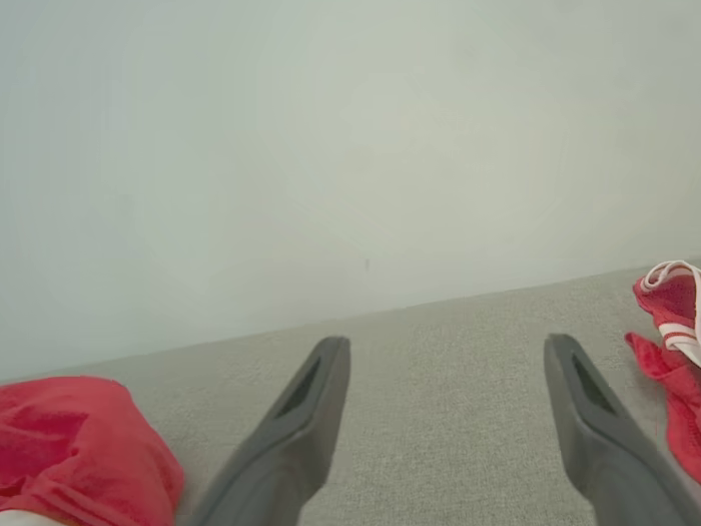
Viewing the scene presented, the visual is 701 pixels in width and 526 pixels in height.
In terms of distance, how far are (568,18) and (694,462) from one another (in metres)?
0.431

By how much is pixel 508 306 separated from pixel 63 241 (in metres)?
0.538

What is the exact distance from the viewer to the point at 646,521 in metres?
0.058

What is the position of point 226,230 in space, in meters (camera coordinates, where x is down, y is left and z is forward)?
(-0.035, 0.138, 0.619)

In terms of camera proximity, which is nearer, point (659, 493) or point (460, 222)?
point (659, 493)

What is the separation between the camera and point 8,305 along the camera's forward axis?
71.5 centimetres

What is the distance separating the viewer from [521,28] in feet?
1.562

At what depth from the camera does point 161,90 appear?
0.575m

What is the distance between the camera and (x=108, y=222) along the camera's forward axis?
2.113ft

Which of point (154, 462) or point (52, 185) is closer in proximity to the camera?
point (154, 462)

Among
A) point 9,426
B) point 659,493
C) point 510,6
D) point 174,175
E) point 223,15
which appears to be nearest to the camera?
point 659,493

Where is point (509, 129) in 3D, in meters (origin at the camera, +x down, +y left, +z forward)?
(-0.143, -0.168, 0.511)

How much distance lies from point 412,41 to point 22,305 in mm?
582

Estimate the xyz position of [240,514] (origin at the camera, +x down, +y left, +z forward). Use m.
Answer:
(0.034, 0.015, 0.069)

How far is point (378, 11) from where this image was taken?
1.645 feet

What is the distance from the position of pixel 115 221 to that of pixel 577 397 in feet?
2.107

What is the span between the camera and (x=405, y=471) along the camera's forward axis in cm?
25.6

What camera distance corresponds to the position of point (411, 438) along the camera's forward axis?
276mm

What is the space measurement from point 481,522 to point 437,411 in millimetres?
84

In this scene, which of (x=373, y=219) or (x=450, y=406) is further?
(x=373, y=219)

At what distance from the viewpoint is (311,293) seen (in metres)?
0.628

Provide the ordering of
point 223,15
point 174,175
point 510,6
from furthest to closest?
point 174,175 > point 223,15 > point 510,6

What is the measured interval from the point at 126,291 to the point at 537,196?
0.510 m
